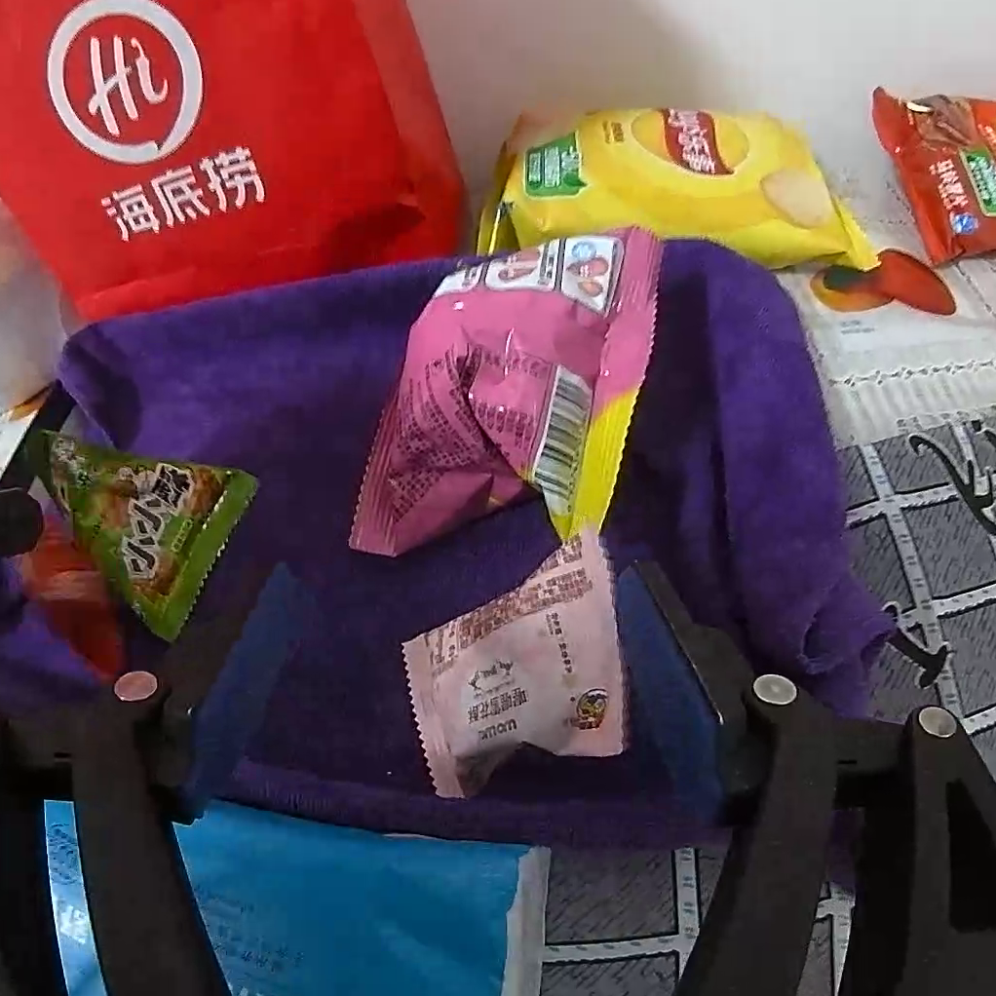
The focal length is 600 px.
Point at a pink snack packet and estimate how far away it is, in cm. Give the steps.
Pixel: (527, 355)
Edge pixels: (403, 363), (629, 425)
Size in pixels = √((629 - 403)² + (425 - 363)²) = 234 px
Actual size ≈ 6.6 cm
Distance from the camera = focal length · actual size / size in pixels = 600 · 6.6 / 234 = 16.9 cm
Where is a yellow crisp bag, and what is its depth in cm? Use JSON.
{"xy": [744, 183], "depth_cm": 24.1}
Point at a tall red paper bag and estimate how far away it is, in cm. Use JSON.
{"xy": [170, 47], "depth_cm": 19.0}
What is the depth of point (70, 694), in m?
0.175
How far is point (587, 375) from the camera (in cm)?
16.5
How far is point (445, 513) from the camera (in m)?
0.187
